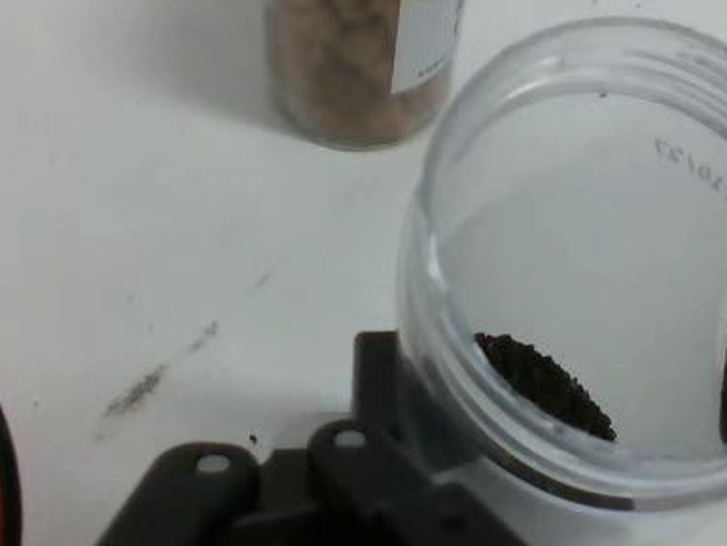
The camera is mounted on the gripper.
Which sits closer to the camera, the point at x=16, y=55 or the point at x=396, y=480, in this frame? point at x=396, y=480
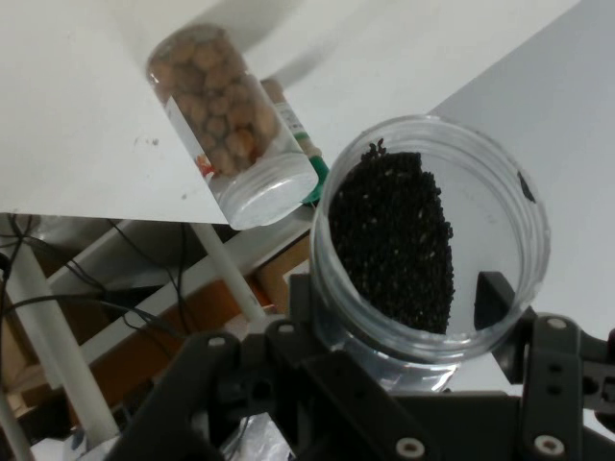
Which sits closer to the camera, the point at x=233, y=395 or the small green-capped bottle at pixel x=289, y=110, in this frame? point at x=233, y=395
